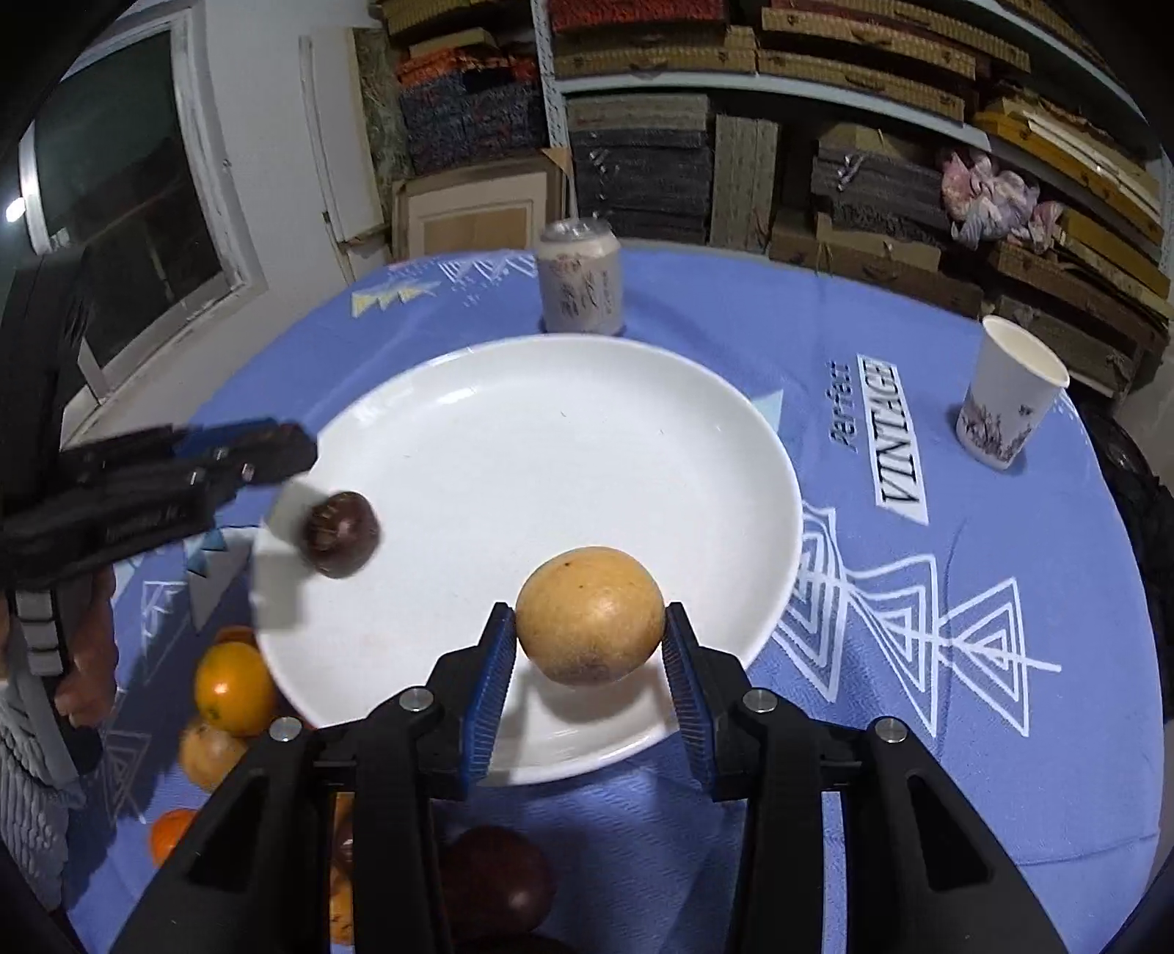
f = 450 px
Input: What's the z-distance of the white plate from the camera?
(A) 4.4 inches
(B) 9.6 inches
Output: (B) 9.6 inches
Input: Confirm or deny: the tan fruit is wider than 3 inches.
(A) No
(B) Yes
Output: (A) No
Input: How far are the white plate at pixel [588, 456] and the tan fruit at pixel [591, 615] from each other?
(A) 3.6 inches
(B) 2.3 inches
(C) 5.8 inches
Output: (C) 5.8 inches
